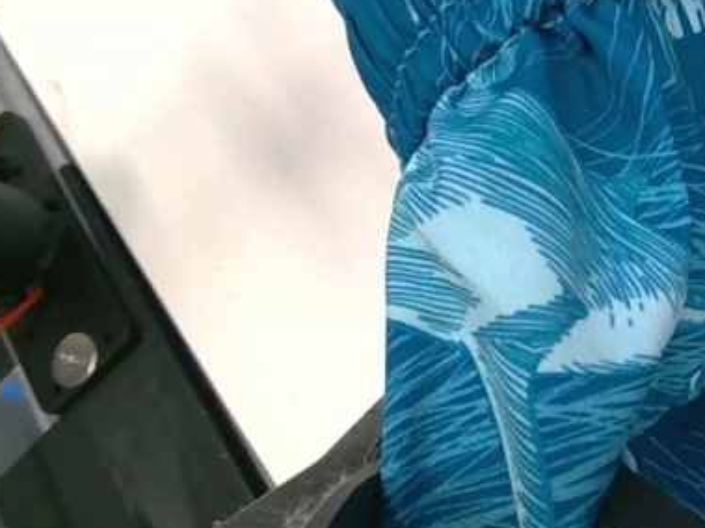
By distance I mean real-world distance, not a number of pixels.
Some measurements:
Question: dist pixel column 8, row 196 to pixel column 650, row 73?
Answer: about 42 centimeters

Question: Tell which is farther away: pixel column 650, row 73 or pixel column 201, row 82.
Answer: pixel column 201, row 82

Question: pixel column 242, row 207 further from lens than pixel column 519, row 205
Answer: yes

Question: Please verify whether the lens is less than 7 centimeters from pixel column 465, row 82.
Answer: no

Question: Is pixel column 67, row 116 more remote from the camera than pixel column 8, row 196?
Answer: yes

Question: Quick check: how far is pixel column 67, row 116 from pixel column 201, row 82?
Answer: about 10 centimeters

